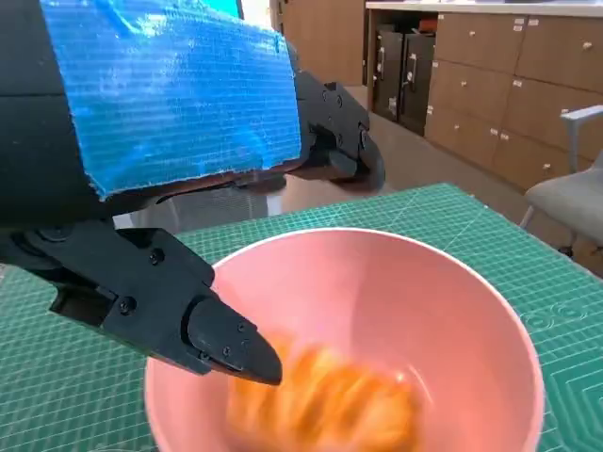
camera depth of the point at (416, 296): 25.7 centimeters
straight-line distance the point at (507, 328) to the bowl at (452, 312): 4.3 centimeters
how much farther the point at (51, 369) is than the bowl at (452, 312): 6.5 centimeters
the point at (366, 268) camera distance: 28.1 centimeters
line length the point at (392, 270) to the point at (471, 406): 10.0 centimeters
